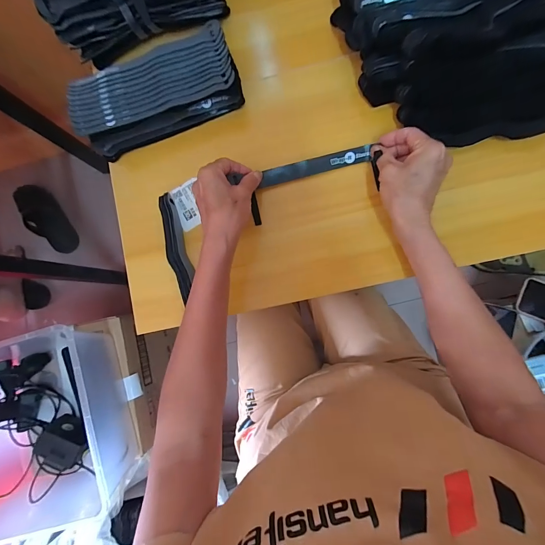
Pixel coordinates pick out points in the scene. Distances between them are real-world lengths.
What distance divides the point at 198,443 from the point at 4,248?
111.4cm

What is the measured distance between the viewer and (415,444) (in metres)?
0.24

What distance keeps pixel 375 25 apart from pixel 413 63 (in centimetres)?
5.9

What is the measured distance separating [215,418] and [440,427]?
0.657ft

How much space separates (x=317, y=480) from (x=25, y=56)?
92.1 cm

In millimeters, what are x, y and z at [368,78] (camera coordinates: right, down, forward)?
(117, -236, 384)

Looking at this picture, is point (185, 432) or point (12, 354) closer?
point (185, 432)

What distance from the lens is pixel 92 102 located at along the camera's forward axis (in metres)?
0.38

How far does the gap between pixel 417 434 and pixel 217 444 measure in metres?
0.18

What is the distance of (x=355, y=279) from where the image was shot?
1.519ft

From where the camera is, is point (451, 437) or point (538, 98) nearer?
point (451, 437)

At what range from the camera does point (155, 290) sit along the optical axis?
43.6 cm

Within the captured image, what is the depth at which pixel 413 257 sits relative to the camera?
343 millimetres

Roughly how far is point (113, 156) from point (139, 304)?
20.0 centimetres

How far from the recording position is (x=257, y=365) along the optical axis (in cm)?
49.0

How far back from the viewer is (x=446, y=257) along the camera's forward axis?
1.060 ft

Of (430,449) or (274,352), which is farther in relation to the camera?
(274,352)

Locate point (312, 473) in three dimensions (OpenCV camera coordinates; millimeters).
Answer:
(30, 152, 239)

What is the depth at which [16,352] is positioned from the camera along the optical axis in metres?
0.66

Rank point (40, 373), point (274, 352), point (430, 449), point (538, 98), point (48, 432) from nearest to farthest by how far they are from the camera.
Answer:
point (430, 449)
point (538, 98)
point (274, 352)
point (48, 432)
point (40, 373)

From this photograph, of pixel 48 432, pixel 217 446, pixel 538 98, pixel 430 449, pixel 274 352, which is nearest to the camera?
pixel 430 449

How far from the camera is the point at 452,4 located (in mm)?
338

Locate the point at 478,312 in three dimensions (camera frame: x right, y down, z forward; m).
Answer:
(0.205, 0.040, 0.314)
